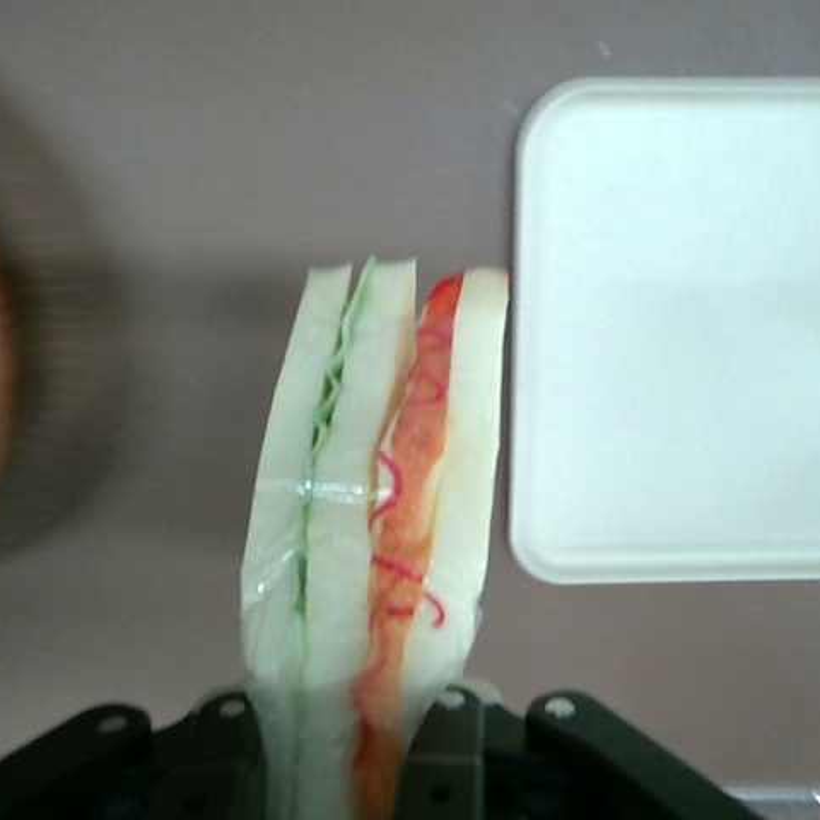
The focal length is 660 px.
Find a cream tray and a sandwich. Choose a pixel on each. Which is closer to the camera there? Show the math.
Cream tray: pixel (759, 325), depth ≈ 35.8 cm
Sandwich: pixel (371, 511), depth ≈ 12.4 cm
Comparison: 12.4 < 35.8
Answer: sandwich
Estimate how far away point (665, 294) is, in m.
0.35
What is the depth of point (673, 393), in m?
0.37
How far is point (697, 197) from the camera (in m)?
0.34
